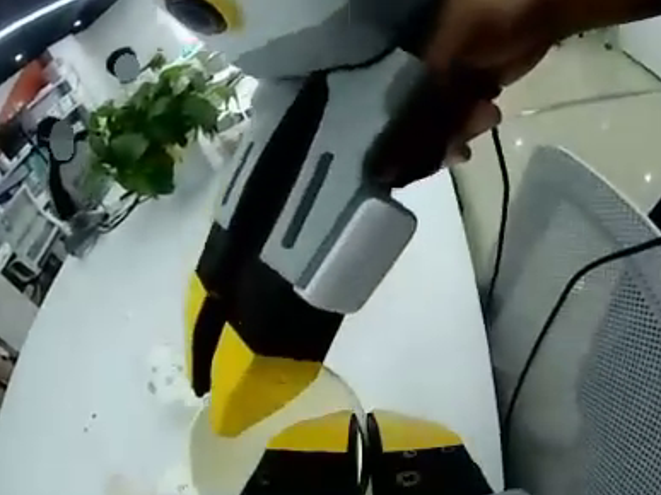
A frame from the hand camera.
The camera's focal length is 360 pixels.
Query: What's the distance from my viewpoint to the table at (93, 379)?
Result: Maybe 52.9 cm.
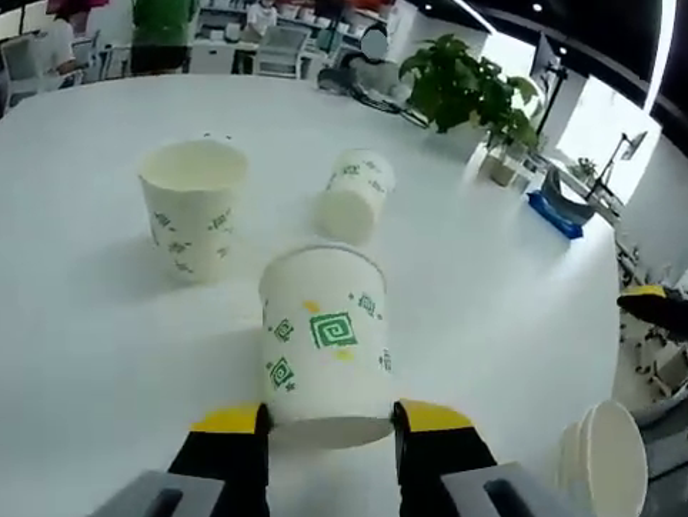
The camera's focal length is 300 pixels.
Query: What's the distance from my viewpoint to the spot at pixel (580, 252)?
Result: Maybe 55.6 cm.
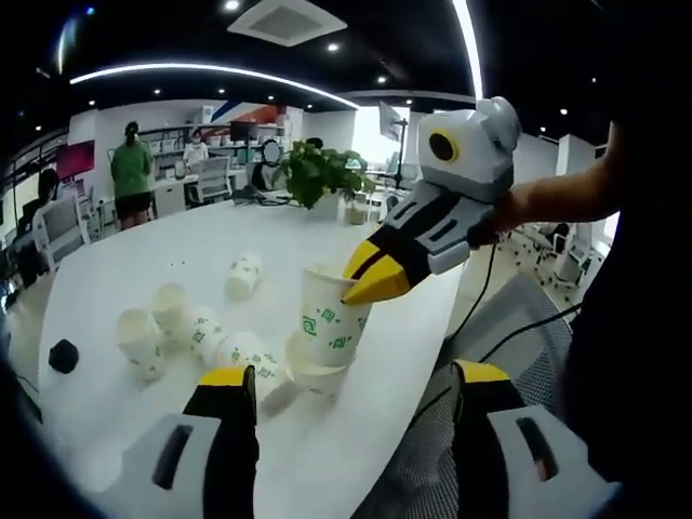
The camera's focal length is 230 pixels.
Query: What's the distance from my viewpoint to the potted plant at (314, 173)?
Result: Maybe 74.9 cm.
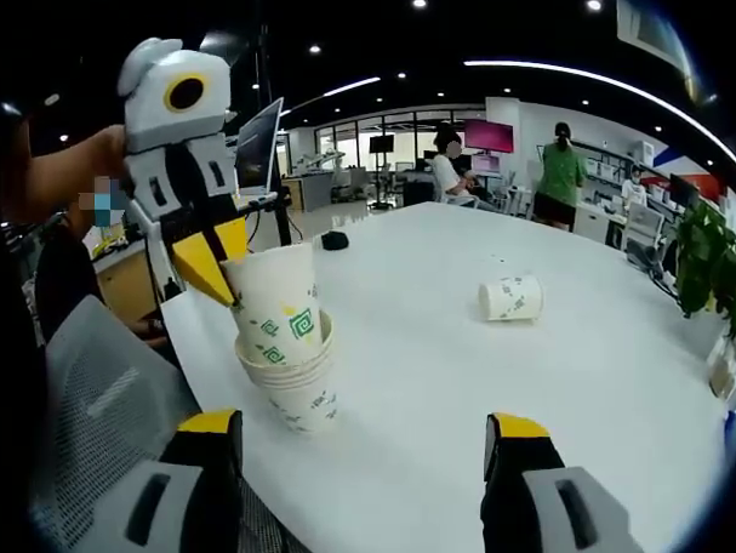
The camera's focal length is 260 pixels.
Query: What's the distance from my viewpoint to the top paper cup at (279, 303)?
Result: Maybe 13.7 cm.
